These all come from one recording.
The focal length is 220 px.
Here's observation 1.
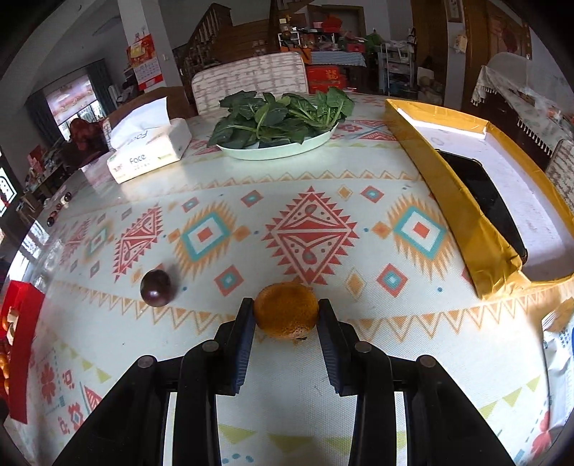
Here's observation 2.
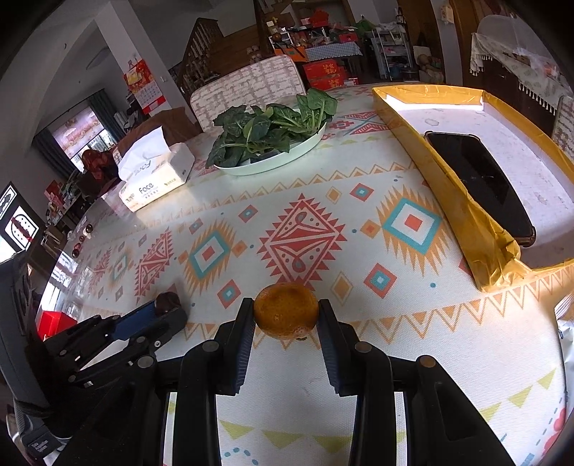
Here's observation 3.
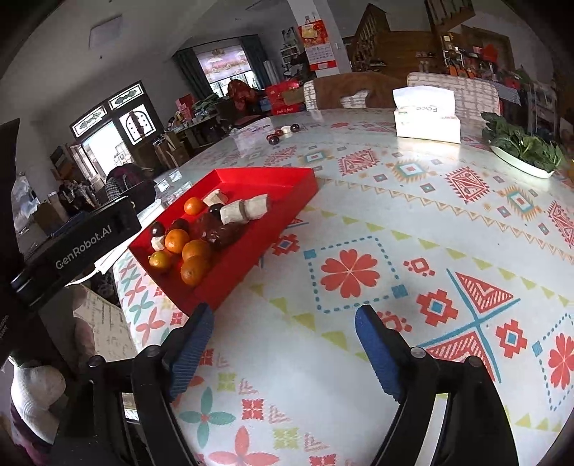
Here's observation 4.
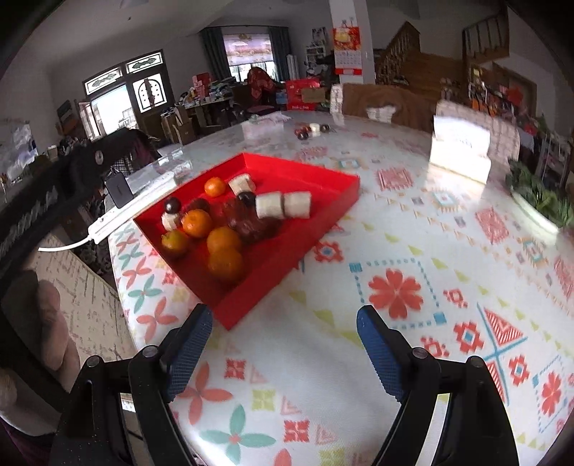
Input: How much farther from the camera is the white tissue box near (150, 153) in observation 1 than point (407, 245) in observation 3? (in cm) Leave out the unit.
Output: 8.6
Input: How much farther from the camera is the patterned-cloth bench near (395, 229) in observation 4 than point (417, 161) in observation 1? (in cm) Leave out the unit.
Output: 3.7
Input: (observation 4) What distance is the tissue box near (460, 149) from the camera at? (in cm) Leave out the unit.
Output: 29.5
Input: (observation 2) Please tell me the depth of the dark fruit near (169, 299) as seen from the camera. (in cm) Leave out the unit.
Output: 16.1
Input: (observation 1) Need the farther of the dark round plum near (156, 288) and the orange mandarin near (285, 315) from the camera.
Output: dark round plum
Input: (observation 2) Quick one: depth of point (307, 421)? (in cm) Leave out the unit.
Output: 9.6
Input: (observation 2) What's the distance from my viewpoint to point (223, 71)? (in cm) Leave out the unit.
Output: 265.7
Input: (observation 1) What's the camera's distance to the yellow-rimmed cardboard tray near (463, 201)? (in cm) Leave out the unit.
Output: 11.9
